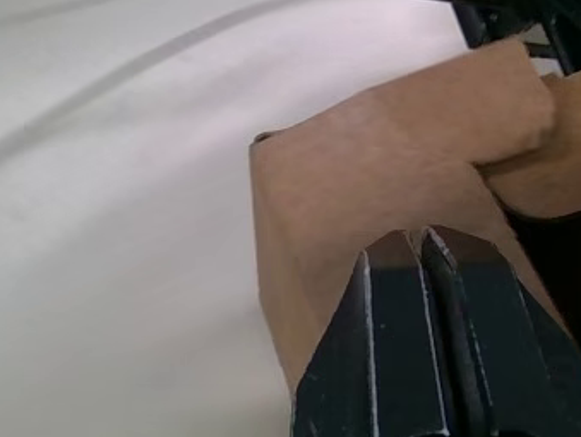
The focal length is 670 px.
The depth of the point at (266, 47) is 8.0 inches.
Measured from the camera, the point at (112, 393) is 5.9 inches away.
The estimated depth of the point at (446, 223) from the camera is 4.2 inches.
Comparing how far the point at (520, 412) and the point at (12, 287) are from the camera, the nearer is the point at (520, 412).
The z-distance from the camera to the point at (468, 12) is 6.6 inches.
